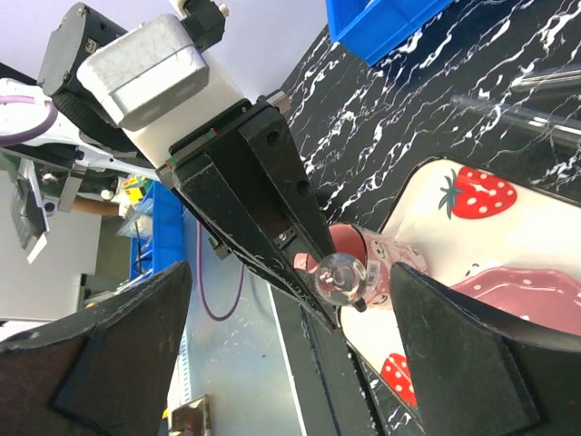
A string stretched from point <435, 101> to point <430, 302> would measure 43cm.
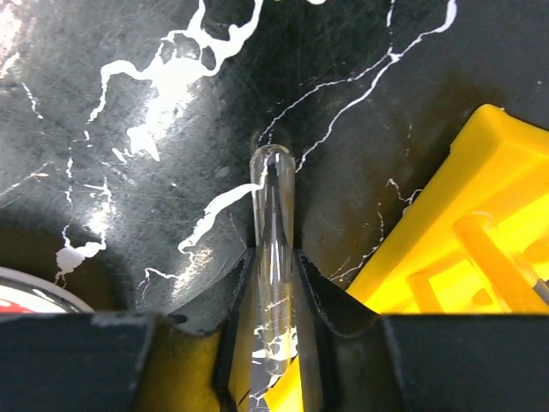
A string stretched from point <37, 383> to point <29, 59> would measure 10cm.
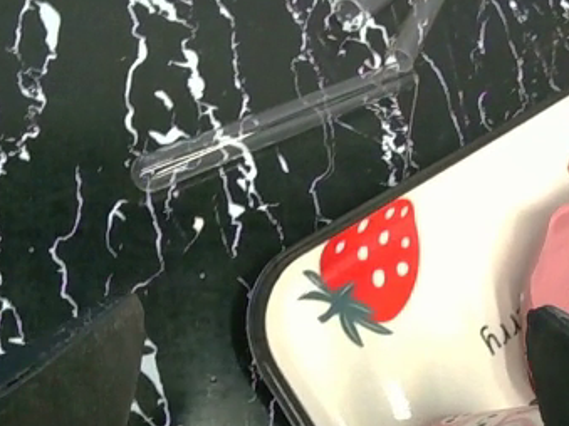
A string stretched from point <469, 96> to point <417, 195> would measure 10cm.
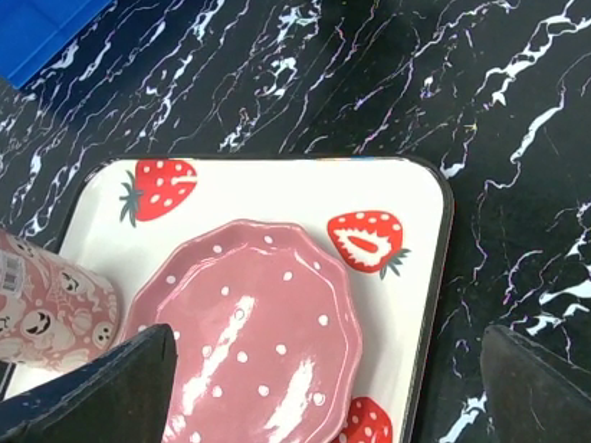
A string stretched from point <571, 332> to point <248, 28> would measure 40cm.
